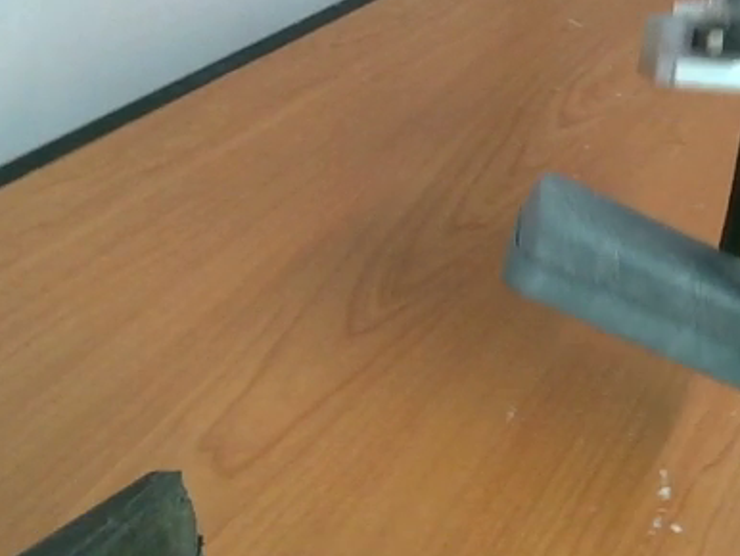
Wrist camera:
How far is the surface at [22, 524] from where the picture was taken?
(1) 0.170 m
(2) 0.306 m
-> 2
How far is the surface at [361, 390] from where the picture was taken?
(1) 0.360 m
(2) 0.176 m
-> 1
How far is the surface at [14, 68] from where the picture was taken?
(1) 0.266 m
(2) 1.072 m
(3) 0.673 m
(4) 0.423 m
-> 4
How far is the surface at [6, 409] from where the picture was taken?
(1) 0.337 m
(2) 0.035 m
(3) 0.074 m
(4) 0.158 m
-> 1
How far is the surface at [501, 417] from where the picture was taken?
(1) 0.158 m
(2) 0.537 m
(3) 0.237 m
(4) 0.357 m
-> 4
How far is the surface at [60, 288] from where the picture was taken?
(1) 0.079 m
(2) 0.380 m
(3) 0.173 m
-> 2
